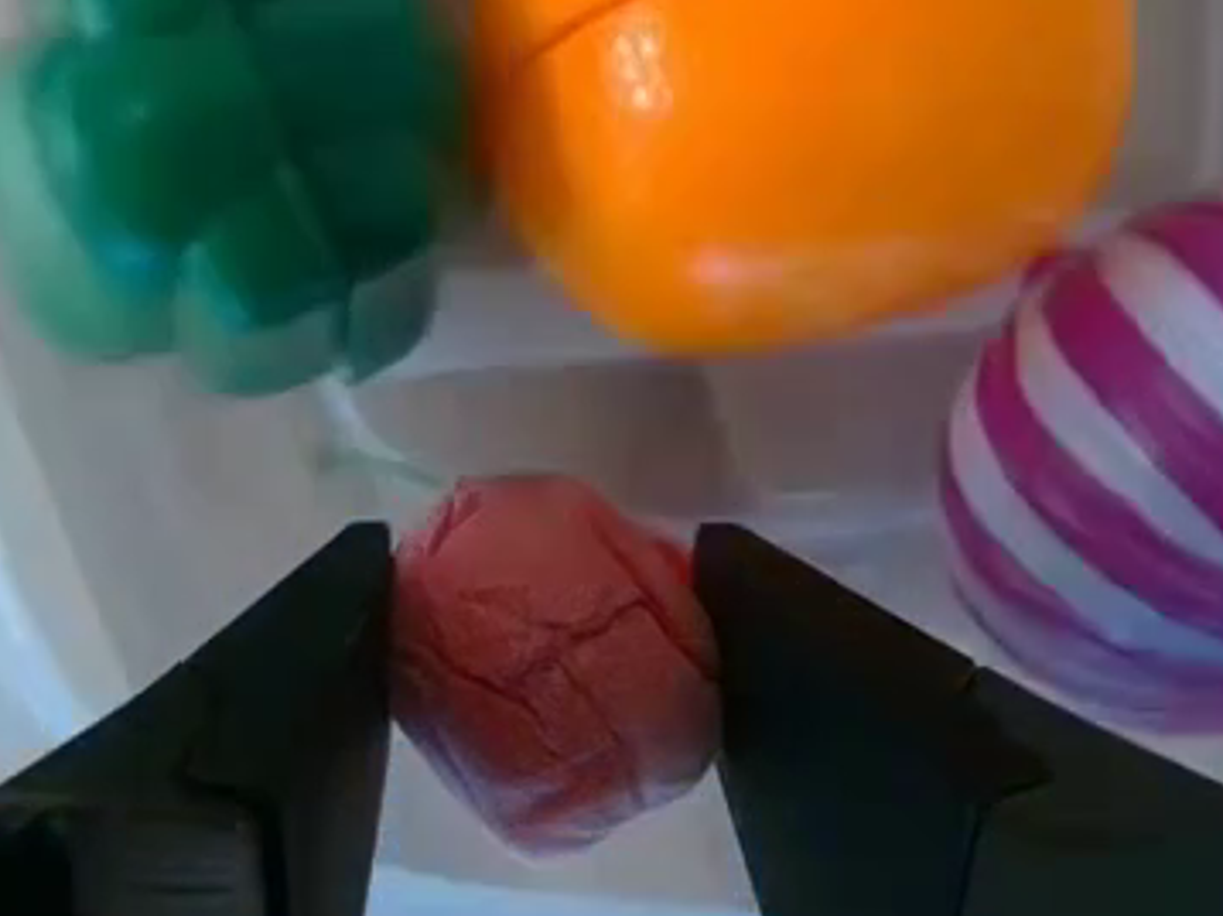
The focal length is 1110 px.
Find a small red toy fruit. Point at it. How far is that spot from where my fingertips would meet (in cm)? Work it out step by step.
Where the fingertips would meet: at (564, 583), depth ≈ 11.0 cm
Small red toy fruit: at (551, 695), depth ≈ 8.8 cm
Forward = object depth - fingertip depth = 8.8 - 11.0 = -2.2 cm
Right of the fingertips ≈ -0.3 cm
Down from the fingertips ≈ 0.5 cm
Distance = √(forward² + right² + down²) = √((-2.2)² + (-0.3)² + 0.5²) = 2.3 cm
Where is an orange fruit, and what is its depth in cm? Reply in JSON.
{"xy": [814, 42], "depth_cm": 7.7}
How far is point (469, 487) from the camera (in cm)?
10.0
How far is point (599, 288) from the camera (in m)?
0.091
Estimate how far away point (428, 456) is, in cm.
14.0
